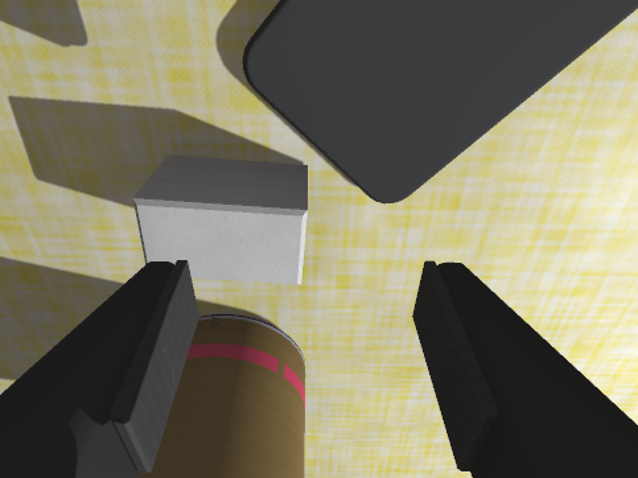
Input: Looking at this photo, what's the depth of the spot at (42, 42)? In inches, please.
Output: 4.8
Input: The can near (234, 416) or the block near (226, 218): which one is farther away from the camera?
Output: can
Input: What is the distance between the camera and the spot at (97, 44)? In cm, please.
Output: 12.1
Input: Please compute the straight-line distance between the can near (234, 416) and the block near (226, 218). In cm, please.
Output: 7.3
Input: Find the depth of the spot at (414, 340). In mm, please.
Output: 196
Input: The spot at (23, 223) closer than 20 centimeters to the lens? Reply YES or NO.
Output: YES.
